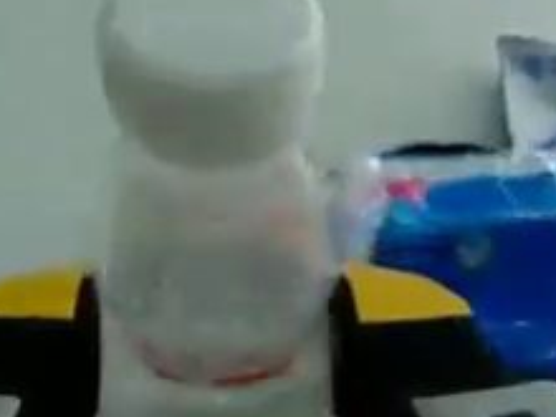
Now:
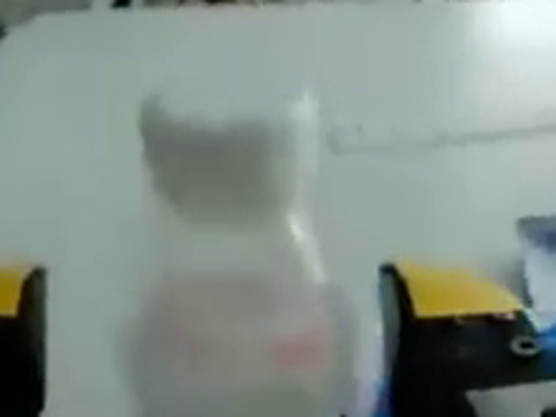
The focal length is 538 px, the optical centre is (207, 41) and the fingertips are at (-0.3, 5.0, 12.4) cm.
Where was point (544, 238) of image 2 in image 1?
[524, 64]
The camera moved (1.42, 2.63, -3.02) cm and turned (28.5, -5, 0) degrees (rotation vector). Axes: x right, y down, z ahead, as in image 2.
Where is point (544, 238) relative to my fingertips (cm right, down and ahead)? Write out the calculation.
In image 1: (524, 64)
Lens distortion: too large to triangulate
Estimated depth ≈ 25.9 cm
Right of the camera ≈ 20.2 cm
Down from the camera ≈ 11.8 cm
Offset = (right, down, depth) - fingertips = (20.2, 11.8, 25.9) - (-0.3, 5.0, 12.4) = (20.5, 6.8, 13.5) cm
Between the fingers? no
